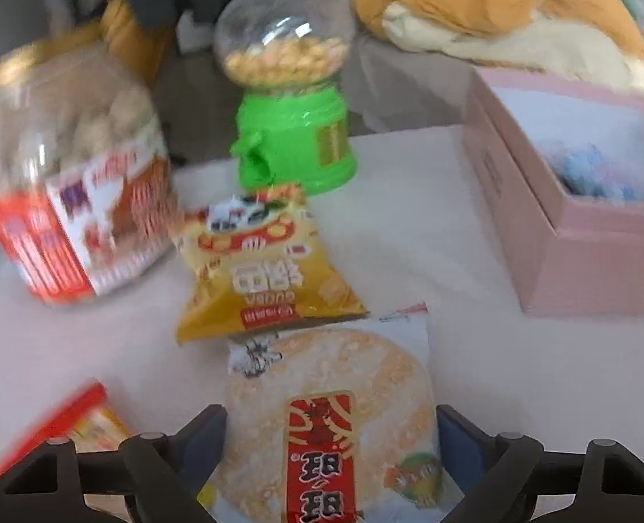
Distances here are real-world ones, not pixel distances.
| Euclidean the point at [325, 236]–the point at [557, 119] | 227 mm. |
| farther target (the point at [189, 3], the point at [320, 183]) | The point at [189, 3]. |
| the point at [325, 236] camera depth | 252 mm. |
| depth to the point at [358, 29] | 1073 mm. |
| Euclidean distance the point at [338, 282] to the point at [189, 3] | 1206 mm. |
